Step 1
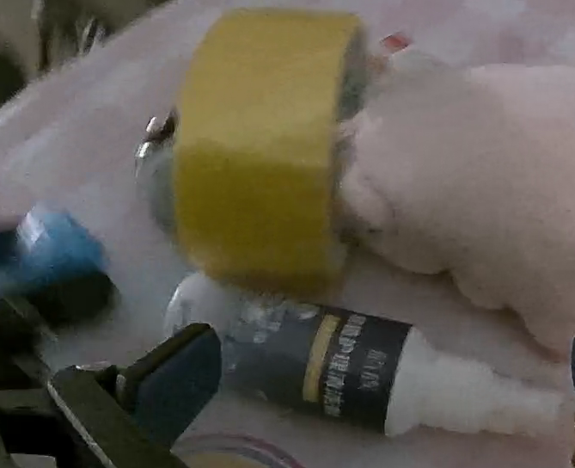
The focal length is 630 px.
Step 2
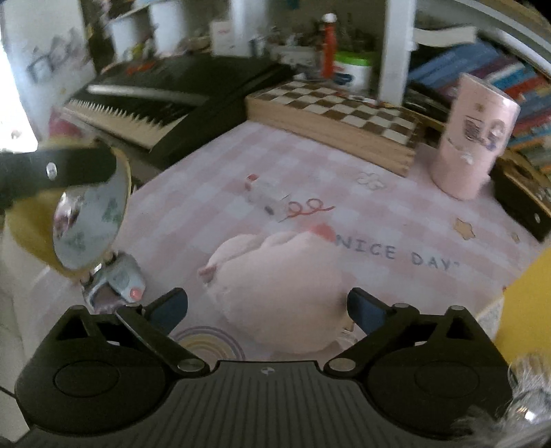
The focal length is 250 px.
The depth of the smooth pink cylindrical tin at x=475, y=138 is twenty-two centimetres.
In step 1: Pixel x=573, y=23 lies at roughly twenty-eight centimetres from the camera.
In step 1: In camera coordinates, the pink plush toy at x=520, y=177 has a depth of sixteen centimetres.
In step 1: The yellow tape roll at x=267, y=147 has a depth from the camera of sixteen centimetres.
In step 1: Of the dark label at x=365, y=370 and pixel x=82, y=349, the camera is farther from pixel x=82, y=349.
